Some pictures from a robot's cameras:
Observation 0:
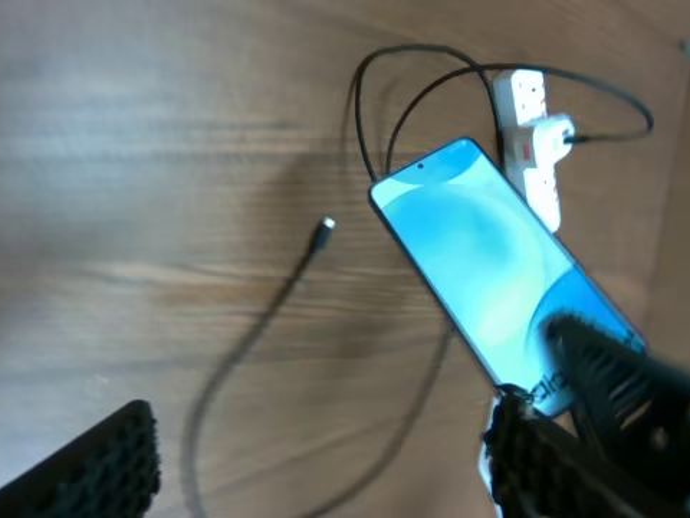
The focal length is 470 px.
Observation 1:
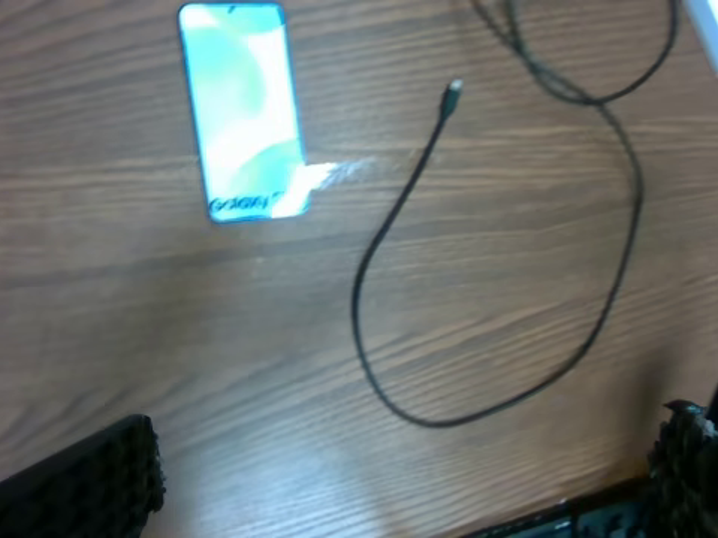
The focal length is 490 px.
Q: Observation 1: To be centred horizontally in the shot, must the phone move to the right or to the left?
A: right
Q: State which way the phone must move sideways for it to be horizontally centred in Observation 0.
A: left
